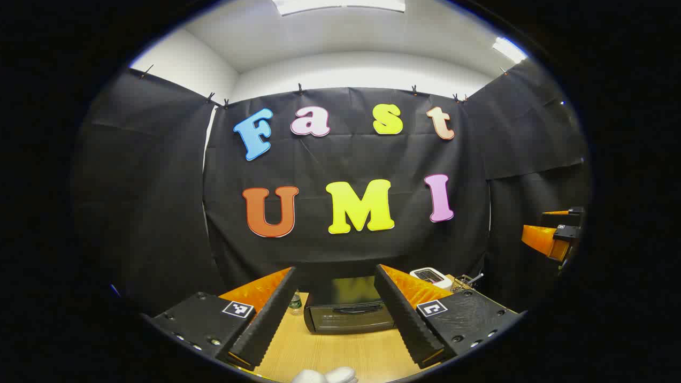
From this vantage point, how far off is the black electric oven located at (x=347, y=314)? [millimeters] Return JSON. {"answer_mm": 332}
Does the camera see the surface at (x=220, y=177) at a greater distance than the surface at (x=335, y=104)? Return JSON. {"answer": false}
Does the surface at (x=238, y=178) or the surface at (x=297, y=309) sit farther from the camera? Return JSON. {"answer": "surface at (x=238, y=178)"}
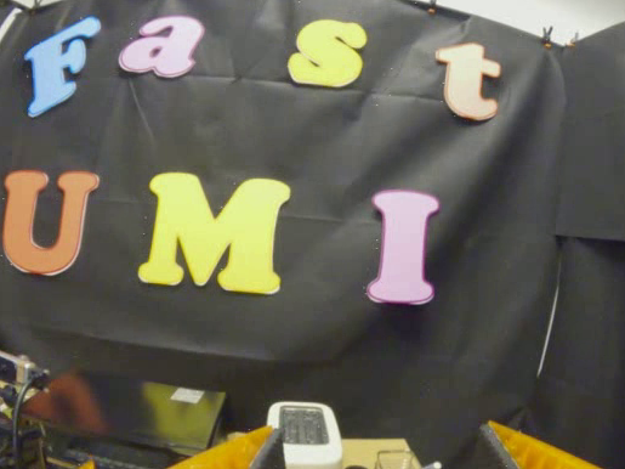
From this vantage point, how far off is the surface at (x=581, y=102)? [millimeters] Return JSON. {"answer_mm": 885}
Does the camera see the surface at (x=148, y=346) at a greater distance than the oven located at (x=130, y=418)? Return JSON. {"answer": true}
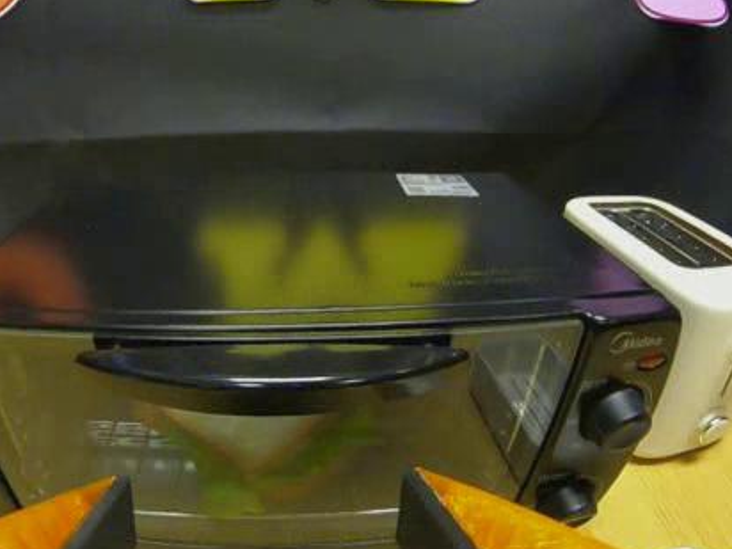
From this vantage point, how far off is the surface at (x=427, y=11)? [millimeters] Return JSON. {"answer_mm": 527}
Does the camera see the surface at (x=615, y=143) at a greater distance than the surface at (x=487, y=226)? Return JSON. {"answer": true}
